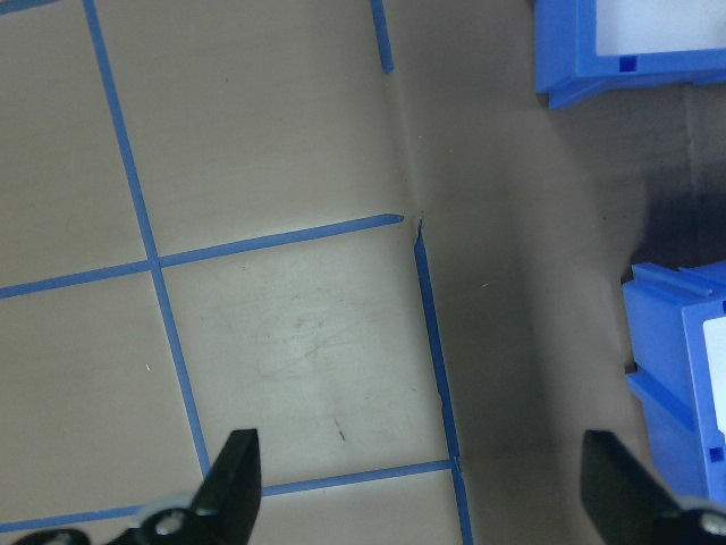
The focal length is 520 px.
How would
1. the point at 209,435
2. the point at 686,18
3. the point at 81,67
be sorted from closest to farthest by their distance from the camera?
the point at 686,18
the point at 81,67
the point at 209,435

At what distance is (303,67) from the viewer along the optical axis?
440 mm

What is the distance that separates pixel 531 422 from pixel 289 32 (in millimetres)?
402

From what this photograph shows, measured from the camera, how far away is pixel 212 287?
1.564ft

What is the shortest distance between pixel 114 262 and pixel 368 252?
23.2cm

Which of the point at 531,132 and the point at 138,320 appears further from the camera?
the point at 138,320

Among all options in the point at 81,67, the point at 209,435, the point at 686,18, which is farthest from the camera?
the point at 209,435

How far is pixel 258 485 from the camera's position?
14.0 centimetres

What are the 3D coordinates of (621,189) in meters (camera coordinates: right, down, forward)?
(0.213, -0.071, 0.442)

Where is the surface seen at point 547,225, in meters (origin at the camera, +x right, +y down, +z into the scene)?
(0.154, -0.041, 0.450)

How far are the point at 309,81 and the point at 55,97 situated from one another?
0.733ft

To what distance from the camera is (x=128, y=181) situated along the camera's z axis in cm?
46.5

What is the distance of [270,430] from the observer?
1.630 feet

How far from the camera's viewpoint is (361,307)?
1.548 ft

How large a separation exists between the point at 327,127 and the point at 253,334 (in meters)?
0.196

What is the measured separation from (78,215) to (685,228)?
0.531m

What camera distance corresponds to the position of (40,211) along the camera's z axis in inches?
18.66

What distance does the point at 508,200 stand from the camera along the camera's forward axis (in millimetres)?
449

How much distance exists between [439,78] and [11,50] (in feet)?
1.210

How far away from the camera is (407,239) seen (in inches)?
18.08

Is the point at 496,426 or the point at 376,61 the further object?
the point at 496,426

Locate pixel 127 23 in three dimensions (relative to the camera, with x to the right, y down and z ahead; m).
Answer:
(-0.203, -0.211, 0.442)
